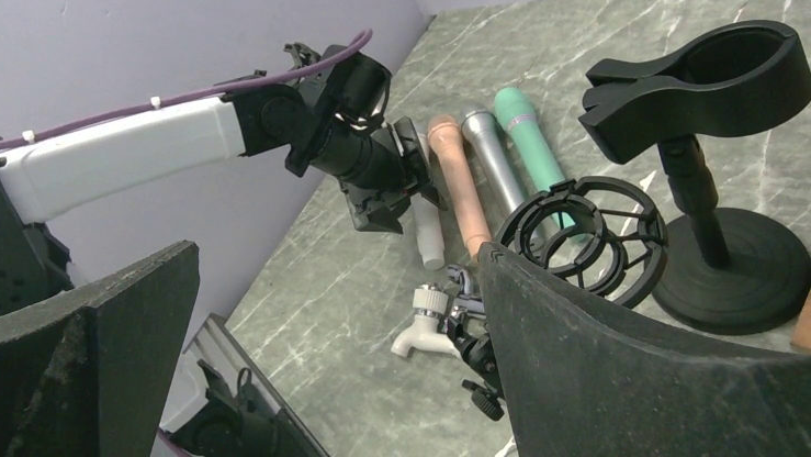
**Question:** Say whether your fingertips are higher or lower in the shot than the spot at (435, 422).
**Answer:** Higher

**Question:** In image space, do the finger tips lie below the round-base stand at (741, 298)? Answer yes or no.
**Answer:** No

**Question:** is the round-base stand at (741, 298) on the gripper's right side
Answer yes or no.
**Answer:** Yes

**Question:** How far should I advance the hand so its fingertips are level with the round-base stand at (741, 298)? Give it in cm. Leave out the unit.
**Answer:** 8.9

